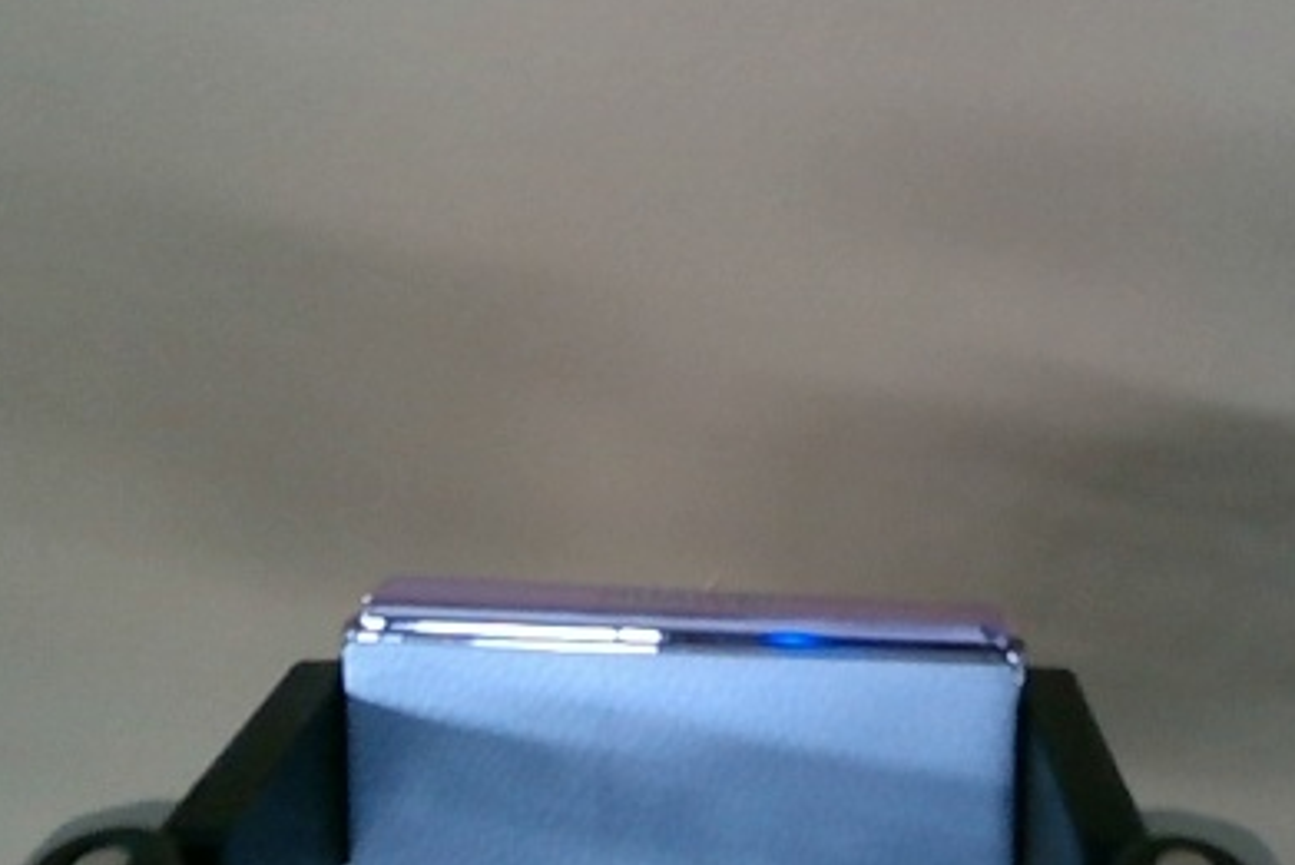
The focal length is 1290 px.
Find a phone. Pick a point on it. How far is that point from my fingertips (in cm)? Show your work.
Where the fingertips would meet: pixel (696, 714), depth ≈ 16.4 cm
Phone: pixel (680, 790), depth ≈ 14.2 cm
Ahead = object depth − fingertip depth = 14.2 − 16.4 = -2.2 cm
Right of the fingertips ≈ 0.0 cm
Down from the fingertips ≈ 0.1 cm
Distance = √(ahead² + right² + down²) = √((-2.2)² + 0.0² + 0.1²) = 2.2 cm
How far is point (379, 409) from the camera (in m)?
0.33
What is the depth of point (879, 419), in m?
0.32
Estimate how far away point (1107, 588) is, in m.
0.33
